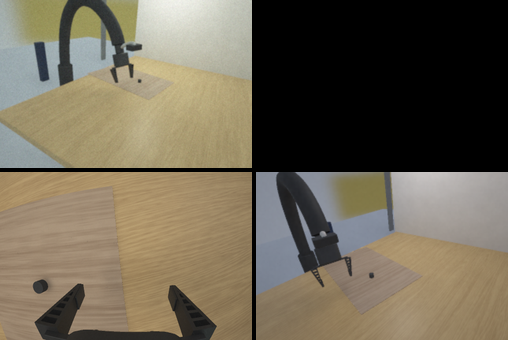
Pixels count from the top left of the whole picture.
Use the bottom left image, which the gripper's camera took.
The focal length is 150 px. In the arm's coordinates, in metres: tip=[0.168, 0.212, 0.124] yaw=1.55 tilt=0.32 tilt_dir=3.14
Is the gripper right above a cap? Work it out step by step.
Cap: at (40, 286)
Where the gripper would land: (127, 281)
Gap right in the image ≈ -0.132 m
Gap up in the image ≈ -0.014 m
Image right, in the arm's axes = (cos(yaw), sin(yaw)) = (cos(1.55), sin(1.55)) = (0.021, 1.000)
Image up, in the arm's axes = (-sin(yaw), cos(yaw)) = (-1.000, 0.021)
Move = gap right × image right + gap up × image up = -0.132 × (0.021, 1.000) + (-0.014) × (-1.000, 0.021) = (0.011, -0.132) m
Goal = tip + move = (0.168, 0.212) + (0.011, -0.132) = (0.179, 0.080) m
Length of the move = √(0.011² + (-0.132)²) = 0.132 m
Lined up (within 0.02 m)? 0.132 ≥ 0.02, so no
